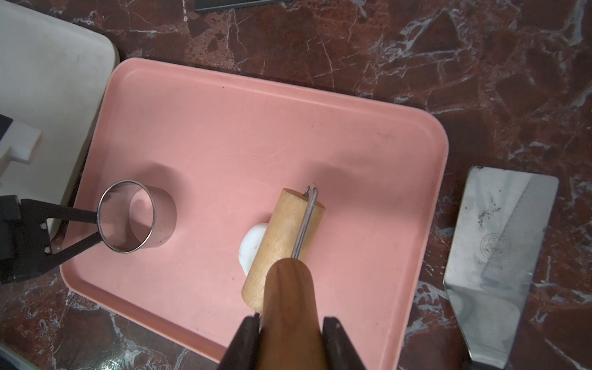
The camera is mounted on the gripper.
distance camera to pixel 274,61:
10.3 in.
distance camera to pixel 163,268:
10.1 in.
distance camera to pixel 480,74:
8.8 in.
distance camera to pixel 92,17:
12.4 in.
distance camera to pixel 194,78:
10.7 in.
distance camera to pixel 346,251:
8.9 in.
